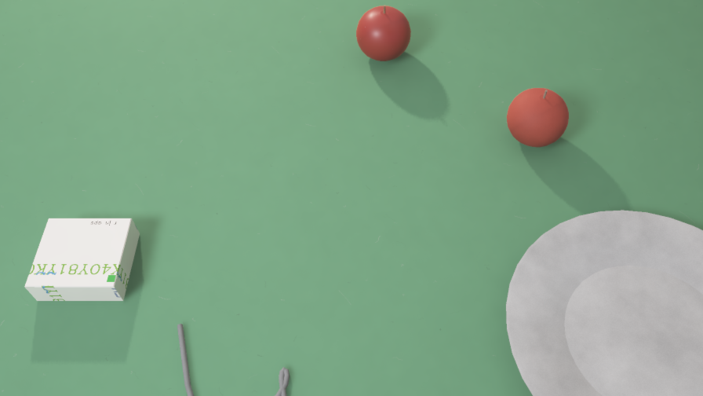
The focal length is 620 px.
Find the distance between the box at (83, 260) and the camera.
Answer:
23.0 in
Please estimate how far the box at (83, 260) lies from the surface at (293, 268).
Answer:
7.7 in
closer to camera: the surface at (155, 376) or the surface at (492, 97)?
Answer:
the surface at (155, 376)
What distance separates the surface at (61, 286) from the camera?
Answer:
22.4 in
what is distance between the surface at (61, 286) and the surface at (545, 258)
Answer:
17.8 in
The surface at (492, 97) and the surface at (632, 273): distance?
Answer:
10.4 in
